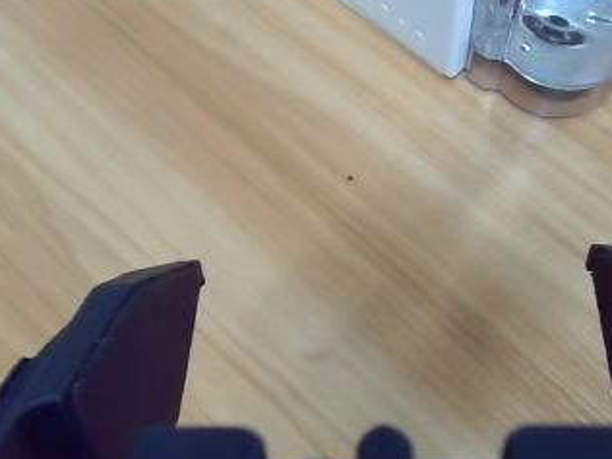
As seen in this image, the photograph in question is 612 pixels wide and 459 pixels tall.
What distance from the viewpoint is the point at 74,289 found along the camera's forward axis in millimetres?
301

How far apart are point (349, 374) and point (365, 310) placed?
3.1 centimetres

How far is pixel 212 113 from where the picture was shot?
32.2 cm

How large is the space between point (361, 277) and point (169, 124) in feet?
0.437

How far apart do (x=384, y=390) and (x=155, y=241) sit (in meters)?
0.137

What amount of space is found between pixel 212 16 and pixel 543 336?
0.248m

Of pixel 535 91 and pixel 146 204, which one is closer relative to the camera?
pixel 535 91

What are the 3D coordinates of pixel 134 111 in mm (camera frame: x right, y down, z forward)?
(-90, -62, 331)

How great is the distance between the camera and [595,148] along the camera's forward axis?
27.7cm

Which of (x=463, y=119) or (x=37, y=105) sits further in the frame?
(x=37, y=105)

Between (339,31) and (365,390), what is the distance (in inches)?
7.59

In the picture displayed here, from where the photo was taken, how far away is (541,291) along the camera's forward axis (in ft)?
0.846

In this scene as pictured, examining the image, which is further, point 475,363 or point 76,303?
point 76,303

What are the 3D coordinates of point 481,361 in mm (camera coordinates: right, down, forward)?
(80, 60, 253)

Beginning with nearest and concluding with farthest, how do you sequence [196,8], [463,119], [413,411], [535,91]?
1. [413,411]
2. [535,91]
3. [463,119]
4. [196,8]

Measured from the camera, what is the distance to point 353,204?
0.952 feet

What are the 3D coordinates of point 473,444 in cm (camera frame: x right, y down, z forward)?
(7.4, 9.5, 24.1)

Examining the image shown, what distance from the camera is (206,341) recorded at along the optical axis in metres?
0.280

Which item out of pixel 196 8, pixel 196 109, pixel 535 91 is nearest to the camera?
pixel 535 91

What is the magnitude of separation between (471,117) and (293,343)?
0.146 meters

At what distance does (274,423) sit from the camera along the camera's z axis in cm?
26.0

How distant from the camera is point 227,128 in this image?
1.041 ft

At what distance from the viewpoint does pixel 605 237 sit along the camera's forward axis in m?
0.261
